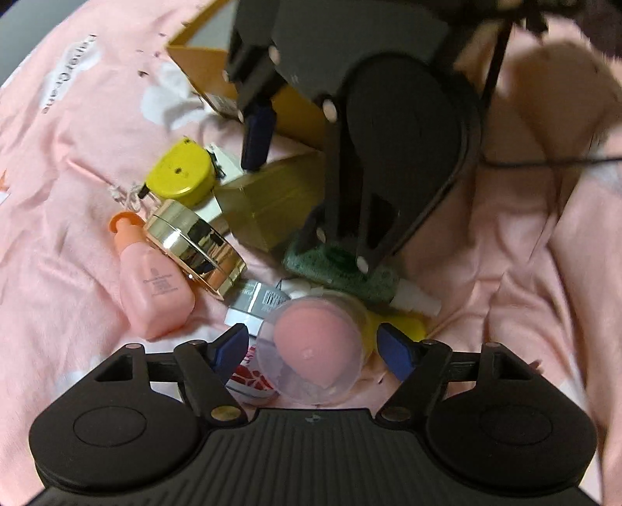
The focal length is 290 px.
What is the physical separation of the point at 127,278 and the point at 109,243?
5.3 centimetres

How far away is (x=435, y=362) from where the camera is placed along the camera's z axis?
8.3 cm

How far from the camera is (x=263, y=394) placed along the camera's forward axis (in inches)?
6.45

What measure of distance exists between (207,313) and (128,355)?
4.84 inches

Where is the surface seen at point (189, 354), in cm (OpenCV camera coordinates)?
(-4.2, 3.2, 8.9)

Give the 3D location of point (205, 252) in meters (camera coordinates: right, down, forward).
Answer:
(-0.067, -0.004, 0.175)

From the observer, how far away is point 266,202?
0.590ft

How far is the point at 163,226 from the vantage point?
168 mm

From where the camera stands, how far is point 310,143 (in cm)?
25.1

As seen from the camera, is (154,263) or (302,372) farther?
(154,263)

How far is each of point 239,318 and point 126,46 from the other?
19.96 inches

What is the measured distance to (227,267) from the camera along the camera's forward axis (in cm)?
18.6

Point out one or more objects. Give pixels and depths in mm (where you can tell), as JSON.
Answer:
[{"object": "clear case", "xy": [311, 350]}, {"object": "grey jar", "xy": [256, 304], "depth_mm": 198}, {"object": "green spray bottle", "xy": [350, 276], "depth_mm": 178}, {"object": "red-and-white tin", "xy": [248, 377], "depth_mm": 165}, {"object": "pink bottle", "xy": [154, 295], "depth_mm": 173}, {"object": "round gold tin", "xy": [194, 245], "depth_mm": 170}]

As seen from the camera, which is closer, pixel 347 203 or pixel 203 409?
pixel 203 409

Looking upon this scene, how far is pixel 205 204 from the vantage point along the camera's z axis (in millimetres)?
227

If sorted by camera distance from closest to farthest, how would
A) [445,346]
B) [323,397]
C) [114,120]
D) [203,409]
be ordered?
[203,409], [445,346], [323,397], [114,120]

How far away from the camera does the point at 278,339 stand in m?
0.137

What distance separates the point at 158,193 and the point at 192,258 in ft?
0.262
